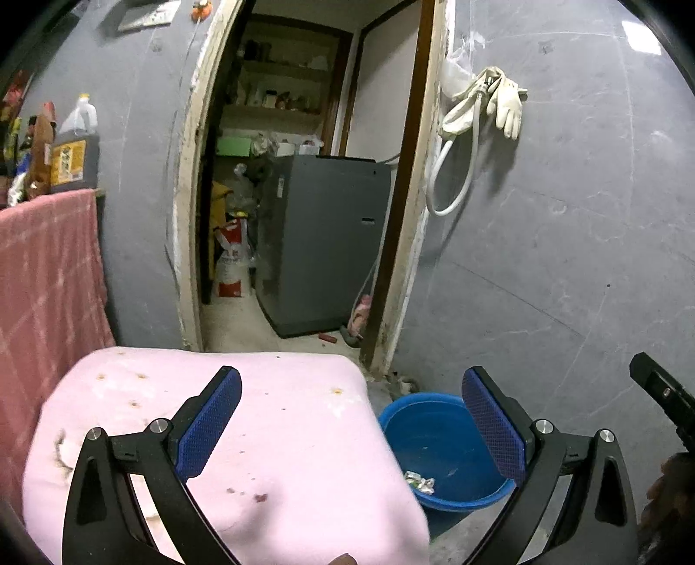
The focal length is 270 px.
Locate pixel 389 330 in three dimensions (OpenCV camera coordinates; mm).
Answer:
(156, 146, 1034)

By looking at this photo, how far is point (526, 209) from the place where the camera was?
0.600 meters

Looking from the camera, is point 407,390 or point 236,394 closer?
point 236,394

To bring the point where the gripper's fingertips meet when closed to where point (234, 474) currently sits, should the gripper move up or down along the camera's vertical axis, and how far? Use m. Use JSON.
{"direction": "down", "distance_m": 0.138}

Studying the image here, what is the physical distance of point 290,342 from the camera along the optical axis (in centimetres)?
126.0

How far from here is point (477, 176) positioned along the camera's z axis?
74.1cm

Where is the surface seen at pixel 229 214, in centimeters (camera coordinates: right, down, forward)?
(-75.0, -49.5, 149.6)

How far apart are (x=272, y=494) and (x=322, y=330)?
117.8 cm

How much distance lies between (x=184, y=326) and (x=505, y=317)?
939 mm

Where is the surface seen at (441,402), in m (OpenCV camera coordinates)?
(0.184, 0.218, 0.479)

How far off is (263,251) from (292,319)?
1.360ft

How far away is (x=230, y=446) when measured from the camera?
0.225m

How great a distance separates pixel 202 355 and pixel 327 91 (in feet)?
6.781

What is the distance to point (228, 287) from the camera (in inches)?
60.30

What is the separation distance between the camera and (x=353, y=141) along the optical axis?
155.0cm

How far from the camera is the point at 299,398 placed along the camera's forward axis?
306 mm

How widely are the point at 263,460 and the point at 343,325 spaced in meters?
1.184

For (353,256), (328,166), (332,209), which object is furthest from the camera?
(353,256)

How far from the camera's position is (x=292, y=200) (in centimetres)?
99.7

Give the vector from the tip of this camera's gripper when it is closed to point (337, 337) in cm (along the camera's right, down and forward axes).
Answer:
(-6.1, 19.5, 122.9)

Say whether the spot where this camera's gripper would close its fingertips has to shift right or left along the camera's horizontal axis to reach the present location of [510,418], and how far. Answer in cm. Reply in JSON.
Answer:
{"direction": "right", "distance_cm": 5.4}

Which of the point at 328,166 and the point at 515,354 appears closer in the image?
the point at 515,354

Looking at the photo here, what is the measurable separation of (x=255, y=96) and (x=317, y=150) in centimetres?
64.5

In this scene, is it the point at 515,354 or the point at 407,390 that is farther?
the point at 407,390

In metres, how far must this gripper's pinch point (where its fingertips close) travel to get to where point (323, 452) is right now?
0.171

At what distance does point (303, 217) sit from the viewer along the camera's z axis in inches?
41.34

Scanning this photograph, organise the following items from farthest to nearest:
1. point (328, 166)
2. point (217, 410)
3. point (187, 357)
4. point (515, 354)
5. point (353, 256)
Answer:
point (353, 256), point (328, 166), point (515, 354), point (187, 357), point (217, 410)
